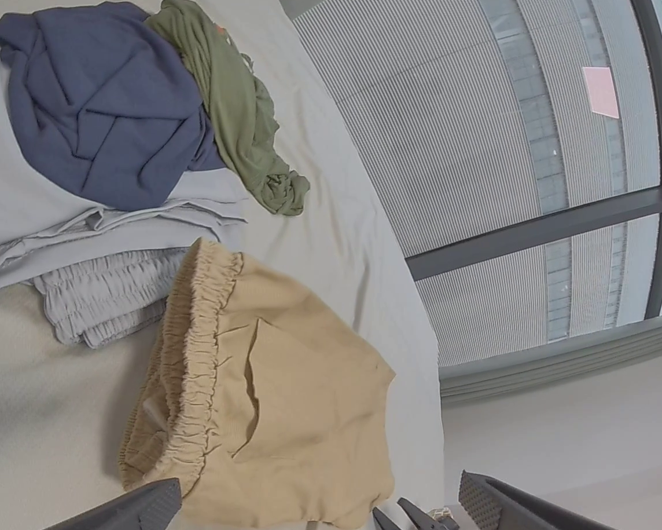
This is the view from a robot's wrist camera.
[request] Who is nearer to the camera, the surface at <386, 251> or the surface at <400, 400>?
[reply] the surface at <400, 400>
[request] Calculate the distance from the surface at <378, 145> to the surface at <496, 105>. Roughly is fine. Spell it out.
[reply] two feet
[request] The surface at <539, 305> nearer to the lens than the surface at <496, 105>? Return a boolean.
[reply] false
[request] How far back from the lens is the surface at <378, 145>? Roughly is fine. Spell it out.
[reply] five feet
[request] Distance of the surface at <442, 383> from the lens? Roughly is fine. Spell it out.
[reply] six feet
